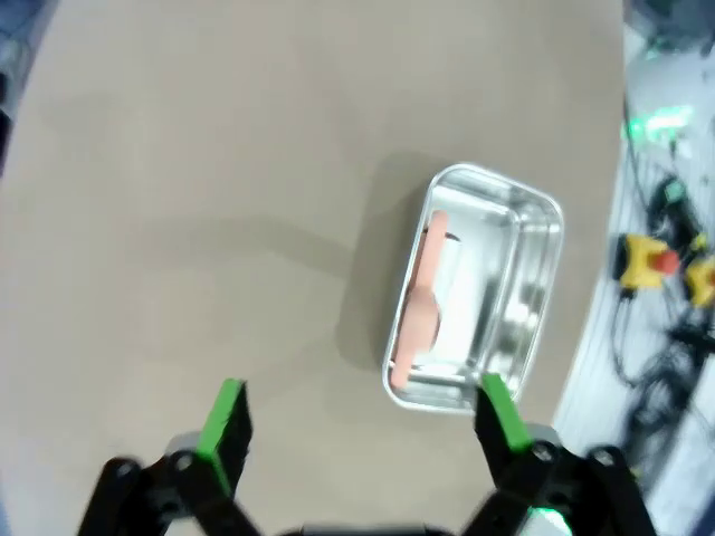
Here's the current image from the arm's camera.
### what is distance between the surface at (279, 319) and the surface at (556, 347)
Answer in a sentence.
The direct distance between the surface at (279, 319) and the surface at (556, 347) works out to 28cm.

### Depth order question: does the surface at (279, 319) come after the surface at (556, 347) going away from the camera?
No

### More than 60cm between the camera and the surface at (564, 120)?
No

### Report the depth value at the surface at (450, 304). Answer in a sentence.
Judging by eye, the surface at (450, 304) is 35cm from the camera.

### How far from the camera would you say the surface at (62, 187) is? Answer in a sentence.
Judging by eye, the surface at (62, 187) is 26cm from the camera.

